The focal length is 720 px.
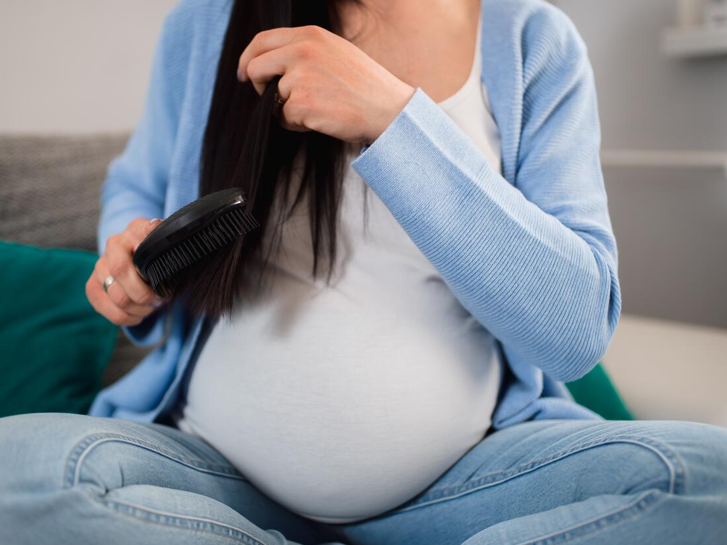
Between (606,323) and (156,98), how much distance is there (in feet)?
1.79

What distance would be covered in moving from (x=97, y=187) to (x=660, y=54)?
1124 mm

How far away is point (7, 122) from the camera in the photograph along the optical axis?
46.4 inches

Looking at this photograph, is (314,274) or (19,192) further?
(19,192)

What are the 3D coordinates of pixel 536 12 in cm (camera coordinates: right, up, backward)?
(19, 28, -78)

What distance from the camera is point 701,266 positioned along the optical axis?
1472mm

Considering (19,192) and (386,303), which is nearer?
(386,303)

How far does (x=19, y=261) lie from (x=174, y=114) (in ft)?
0.93

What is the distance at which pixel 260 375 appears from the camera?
2.18ft

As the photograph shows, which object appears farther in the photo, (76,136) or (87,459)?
(76,136)

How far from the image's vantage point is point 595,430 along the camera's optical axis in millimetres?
618

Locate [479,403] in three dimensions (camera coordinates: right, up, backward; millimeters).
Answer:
(114, -130, -712)

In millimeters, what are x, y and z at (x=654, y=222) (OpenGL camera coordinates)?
(611, 106, -1530)

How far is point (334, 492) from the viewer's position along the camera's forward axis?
2.12 feet

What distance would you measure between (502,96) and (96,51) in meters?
0.83

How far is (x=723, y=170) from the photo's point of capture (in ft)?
4.66

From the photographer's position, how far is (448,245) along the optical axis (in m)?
0.60

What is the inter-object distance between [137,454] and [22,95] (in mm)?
858

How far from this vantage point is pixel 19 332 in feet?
2.77

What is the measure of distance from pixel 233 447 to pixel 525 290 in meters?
0.31

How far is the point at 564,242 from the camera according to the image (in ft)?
2.05

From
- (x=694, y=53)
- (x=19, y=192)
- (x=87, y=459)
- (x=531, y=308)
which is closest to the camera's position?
(x=87, y=459)

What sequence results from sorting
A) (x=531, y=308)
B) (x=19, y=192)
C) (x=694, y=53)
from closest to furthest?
(x=531, y=308), (x=19, y=192), (x=694, y=53)
